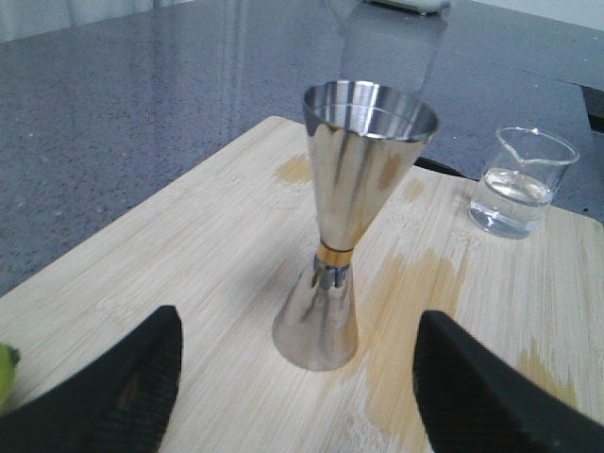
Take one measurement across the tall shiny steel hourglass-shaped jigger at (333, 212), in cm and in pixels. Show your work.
Actual span ≈ 12.4 cm
Edge pixels: (282, 354), (379, 86)
Apparent span = √((379 − 282)² + (354 − 86)²) = 285 px
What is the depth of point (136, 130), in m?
0.40
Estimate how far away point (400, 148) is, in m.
0.14
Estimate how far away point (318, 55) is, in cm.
65.2
